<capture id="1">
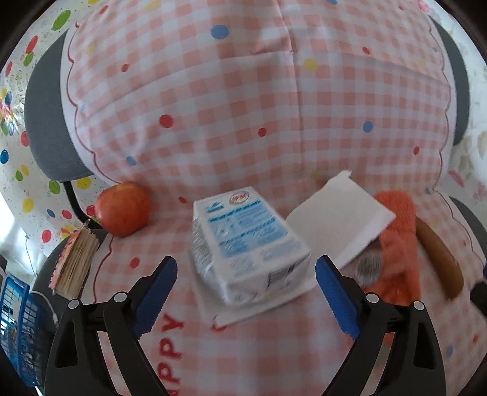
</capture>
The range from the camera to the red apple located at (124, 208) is 19.8 centimetres.
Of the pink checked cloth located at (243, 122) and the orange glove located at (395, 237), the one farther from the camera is the pink checked cloth.
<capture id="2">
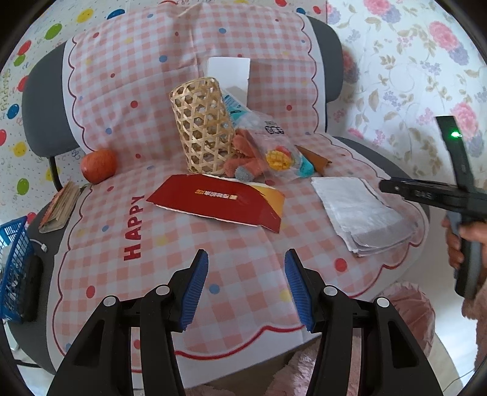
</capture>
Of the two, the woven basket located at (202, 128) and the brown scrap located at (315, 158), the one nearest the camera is the woven basket.
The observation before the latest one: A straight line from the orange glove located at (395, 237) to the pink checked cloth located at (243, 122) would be 17.4 centimetres long.
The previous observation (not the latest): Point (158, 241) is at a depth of 20.4 centimetres.
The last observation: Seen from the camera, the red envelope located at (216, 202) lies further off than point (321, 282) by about 12.9 centimetres.
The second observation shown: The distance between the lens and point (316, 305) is 6.8 centimetres.
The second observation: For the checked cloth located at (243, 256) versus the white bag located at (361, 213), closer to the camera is the checked cloth.
